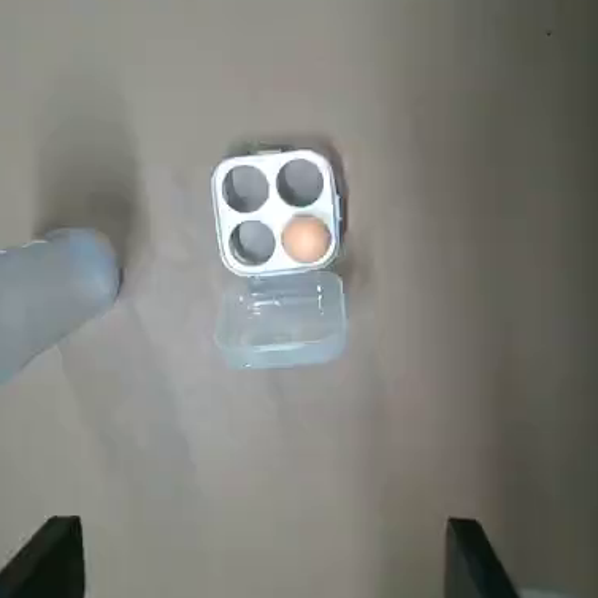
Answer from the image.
Question: What's the distance to the brown egg near <306, 235> from the camera position? Measure in millimeters.
Answer: 508mm

Question: Teleop here, how wide is the brown egg near <306, 235> so I can set the jaws? Measure in millimeters.
Answer: 40mm

Question: Does the small egg box have a width larger than 44mm?
Answer: yes

